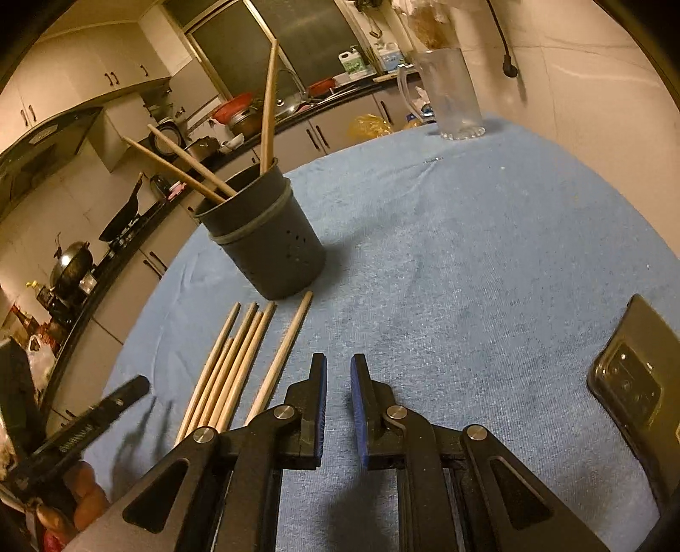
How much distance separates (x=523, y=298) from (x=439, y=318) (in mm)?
56

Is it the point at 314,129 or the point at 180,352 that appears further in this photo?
the point at 314,129

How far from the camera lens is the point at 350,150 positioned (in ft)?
1.470

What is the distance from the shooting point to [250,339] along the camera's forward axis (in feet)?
0.664

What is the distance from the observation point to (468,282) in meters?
0.154

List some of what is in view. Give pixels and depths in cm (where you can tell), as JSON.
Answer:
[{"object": "clear glass mug", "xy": [451, 94]}, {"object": "chopsticks", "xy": [238, 365], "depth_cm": 18.6}, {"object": "black phone", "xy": [638, 382]}, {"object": "holder", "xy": [268, 242], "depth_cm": 18.5}, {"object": "tiled wall", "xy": [595, 106]}]

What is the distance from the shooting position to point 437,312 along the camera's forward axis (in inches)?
5.93

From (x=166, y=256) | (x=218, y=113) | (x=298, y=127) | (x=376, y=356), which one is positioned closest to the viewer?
(x=376, y=356)

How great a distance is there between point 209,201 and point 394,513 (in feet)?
0.826

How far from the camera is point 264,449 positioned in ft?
0.202

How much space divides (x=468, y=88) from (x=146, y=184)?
201.1 cm

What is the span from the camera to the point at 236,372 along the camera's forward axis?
18.3cm

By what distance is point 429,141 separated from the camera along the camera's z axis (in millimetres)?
342

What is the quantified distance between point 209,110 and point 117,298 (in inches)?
63.27

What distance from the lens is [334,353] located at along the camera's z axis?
0.163 m

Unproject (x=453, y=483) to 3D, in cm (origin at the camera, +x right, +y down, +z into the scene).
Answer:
(3.6, 5.7, 5.7)

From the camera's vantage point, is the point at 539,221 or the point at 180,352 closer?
the point at 539,221

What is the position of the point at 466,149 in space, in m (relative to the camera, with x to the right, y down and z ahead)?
(0.176, -0.192, 0.279)
